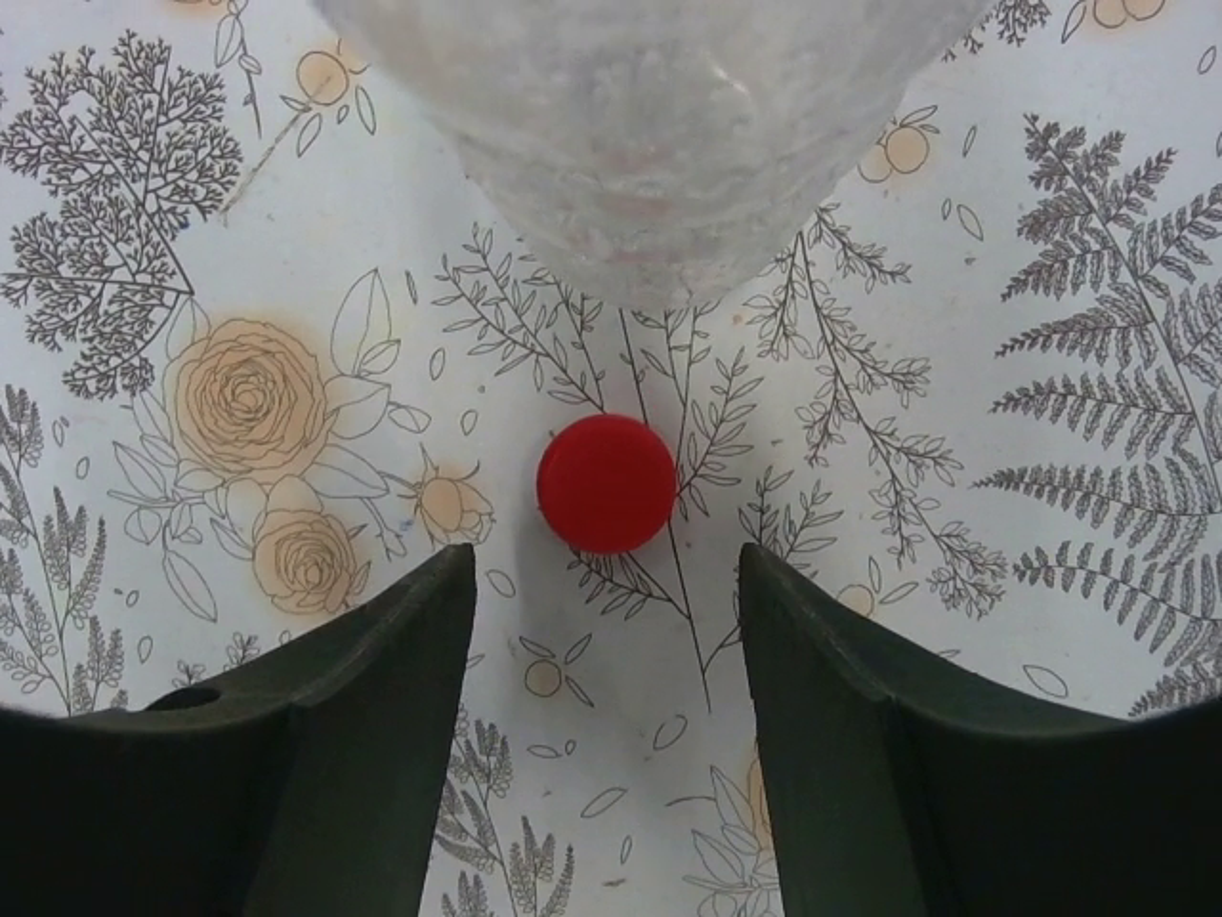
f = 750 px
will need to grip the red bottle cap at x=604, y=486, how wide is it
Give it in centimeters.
3.1 centimeters
